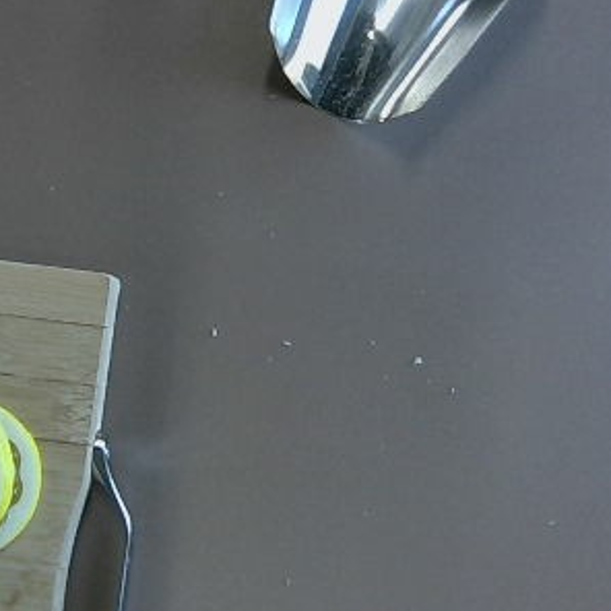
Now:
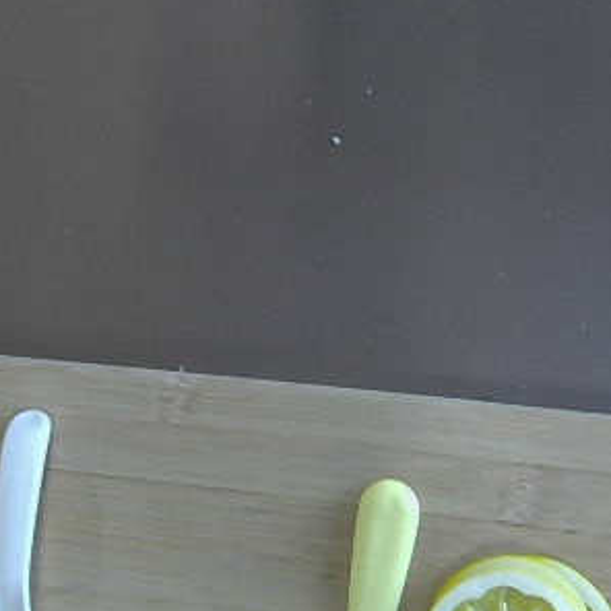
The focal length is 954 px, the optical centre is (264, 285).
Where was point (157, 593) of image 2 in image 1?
out of view
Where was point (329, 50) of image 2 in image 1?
out of view
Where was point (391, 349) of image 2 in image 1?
out of view
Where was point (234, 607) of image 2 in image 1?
out of view
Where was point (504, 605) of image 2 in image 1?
out of view
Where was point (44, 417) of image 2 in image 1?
out of view
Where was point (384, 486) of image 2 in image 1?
out of view
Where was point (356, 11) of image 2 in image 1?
out of view
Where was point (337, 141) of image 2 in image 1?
out of view
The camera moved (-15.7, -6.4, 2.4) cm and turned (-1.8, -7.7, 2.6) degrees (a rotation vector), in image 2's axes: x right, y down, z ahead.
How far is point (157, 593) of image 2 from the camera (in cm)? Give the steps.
In image 1: out of view, so can't triangulate
Estimated depth ≈ 36.4 cm
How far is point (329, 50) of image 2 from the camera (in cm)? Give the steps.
In image 1: out of view, so can't triangulate
Estimated depth ≈ 38.2 cm
